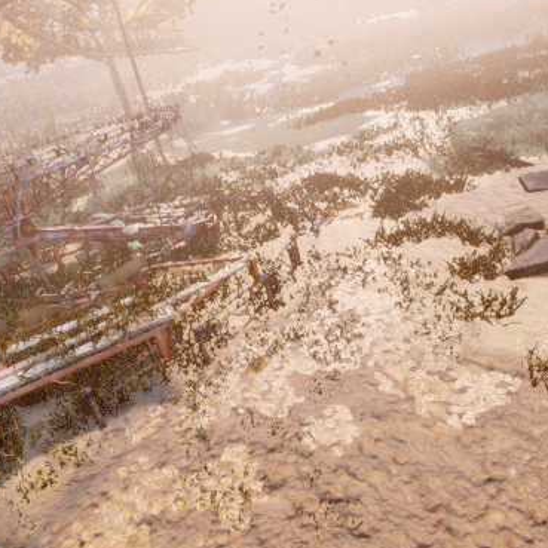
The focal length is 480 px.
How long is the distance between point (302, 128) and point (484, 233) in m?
17.1

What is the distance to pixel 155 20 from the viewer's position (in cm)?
3206

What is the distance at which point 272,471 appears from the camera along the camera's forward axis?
5.75 meters

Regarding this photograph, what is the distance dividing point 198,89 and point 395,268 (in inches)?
1617

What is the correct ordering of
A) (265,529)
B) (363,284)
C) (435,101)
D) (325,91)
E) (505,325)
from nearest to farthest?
(265,529)
(505,325)
(363,284)
(435,101)
(325,91)

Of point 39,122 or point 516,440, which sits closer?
point 516,440

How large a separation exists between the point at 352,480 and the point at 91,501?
327cm

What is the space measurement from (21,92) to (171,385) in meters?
62.3

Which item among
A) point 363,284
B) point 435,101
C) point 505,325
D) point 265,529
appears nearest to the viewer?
point 265,529

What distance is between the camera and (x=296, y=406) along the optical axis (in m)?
6.74

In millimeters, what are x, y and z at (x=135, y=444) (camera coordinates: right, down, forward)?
(-2002, 2454, 6642)

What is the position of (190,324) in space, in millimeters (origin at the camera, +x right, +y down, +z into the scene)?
(-1704, 1015, 9421)

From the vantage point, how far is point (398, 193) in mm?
13604

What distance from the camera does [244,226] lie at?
1489 cm

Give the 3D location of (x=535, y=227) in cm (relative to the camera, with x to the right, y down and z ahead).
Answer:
(550, -99, 1089)

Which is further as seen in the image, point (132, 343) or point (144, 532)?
point (132, 343)

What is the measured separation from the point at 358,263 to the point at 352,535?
6322 millimetres

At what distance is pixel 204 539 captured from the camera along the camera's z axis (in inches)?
199

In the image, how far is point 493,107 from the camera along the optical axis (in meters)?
18.4

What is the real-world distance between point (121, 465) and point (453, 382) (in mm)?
4774

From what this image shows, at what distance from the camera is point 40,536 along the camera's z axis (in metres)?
5.49

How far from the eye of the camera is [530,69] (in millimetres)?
24214

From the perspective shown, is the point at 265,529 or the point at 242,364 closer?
the point at 265,529
